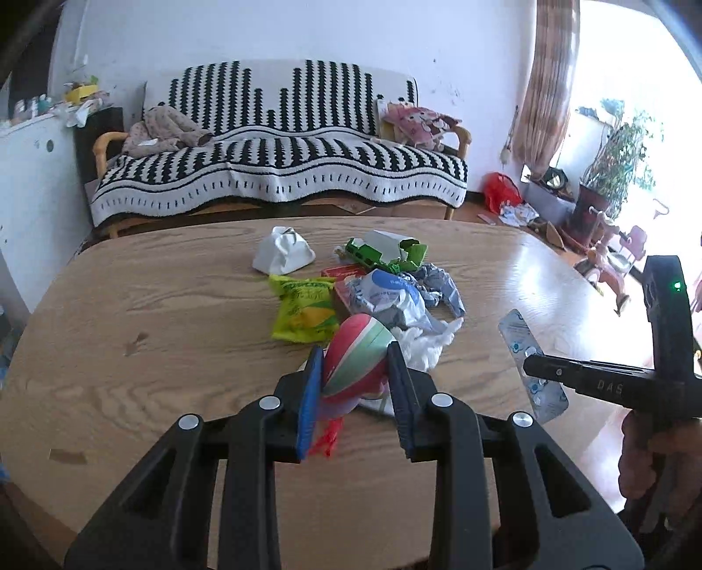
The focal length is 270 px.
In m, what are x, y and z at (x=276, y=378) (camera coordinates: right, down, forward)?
(-0.073, 0.091, 0.244)

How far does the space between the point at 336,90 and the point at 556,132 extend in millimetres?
1835

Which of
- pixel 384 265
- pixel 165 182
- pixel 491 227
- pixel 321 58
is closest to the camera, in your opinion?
pixel 384 265

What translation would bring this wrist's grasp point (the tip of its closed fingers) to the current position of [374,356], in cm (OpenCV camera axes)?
(1.0, -0.2, -1.3)

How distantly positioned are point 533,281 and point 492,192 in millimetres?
2017

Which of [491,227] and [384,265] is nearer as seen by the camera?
[384,265]

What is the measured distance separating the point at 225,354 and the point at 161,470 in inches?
8.98

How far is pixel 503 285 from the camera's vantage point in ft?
1.37

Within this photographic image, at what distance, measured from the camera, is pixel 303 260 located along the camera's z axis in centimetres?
38.2

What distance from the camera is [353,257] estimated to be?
14.31 inches

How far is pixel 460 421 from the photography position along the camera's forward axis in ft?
0.22

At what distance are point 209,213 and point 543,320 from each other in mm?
1041

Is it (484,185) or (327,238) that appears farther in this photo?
(484,185)

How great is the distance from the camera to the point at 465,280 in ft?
1.35

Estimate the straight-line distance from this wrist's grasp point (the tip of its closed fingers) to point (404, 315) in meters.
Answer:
0.15

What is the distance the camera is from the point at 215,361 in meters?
0.25

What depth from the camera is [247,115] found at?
110.7 centimetres

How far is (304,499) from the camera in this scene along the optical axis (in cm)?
15.7

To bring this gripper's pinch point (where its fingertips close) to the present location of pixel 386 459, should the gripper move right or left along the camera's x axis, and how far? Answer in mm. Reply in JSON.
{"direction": "right", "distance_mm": 30}

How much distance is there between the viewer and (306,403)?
0.08 meters

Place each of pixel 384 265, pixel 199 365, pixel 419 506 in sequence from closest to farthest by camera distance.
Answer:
pixel 419 506
pixel 199 365
pixel 384 265

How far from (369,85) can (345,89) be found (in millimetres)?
151

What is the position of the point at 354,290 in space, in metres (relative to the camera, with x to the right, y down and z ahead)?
(0.003, 0.006, 0.267)

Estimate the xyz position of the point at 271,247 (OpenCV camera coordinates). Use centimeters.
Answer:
(-10.7, -4.9, 34.6)

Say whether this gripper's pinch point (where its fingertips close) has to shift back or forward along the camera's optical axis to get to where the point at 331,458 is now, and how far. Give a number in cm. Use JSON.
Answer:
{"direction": "forward", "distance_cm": 5.9}

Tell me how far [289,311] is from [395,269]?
0.491ft
